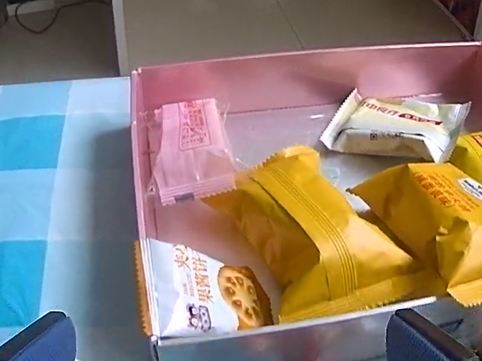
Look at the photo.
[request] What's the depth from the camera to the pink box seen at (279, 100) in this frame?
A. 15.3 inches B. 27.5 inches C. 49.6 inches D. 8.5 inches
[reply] A.
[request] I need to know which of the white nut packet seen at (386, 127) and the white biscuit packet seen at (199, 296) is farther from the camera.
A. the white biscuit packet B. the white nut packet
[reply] B.
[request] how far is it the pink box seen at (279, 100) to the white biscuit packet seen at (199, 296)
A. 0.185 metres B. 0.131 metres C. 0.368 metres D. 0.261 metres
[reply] A.
